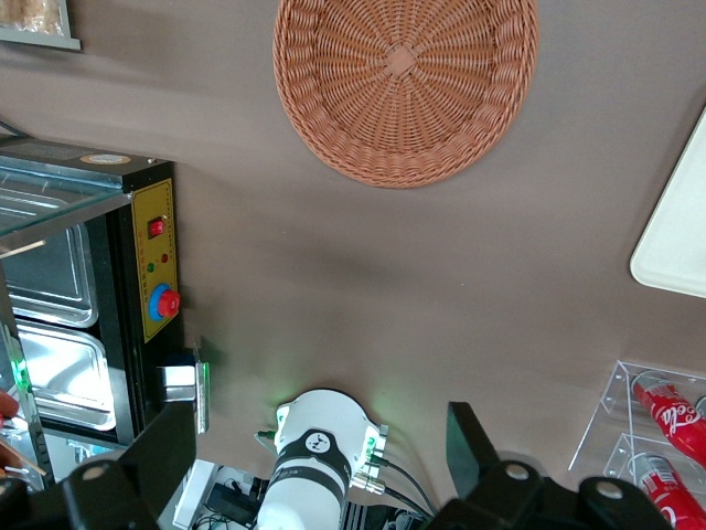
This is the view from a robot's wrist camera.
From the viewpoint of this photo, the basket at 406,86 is 0.526 m away.
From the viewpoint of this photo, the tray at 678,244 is 0.558 m away.
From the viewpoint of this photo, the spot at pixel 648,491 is 0.553 m away.
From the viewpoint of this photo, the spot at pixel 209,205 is 0.650 m away.
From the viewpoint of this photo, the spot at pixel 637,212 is 0.552 m away.
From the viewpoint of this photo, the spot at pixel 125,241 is 0.552 m away.
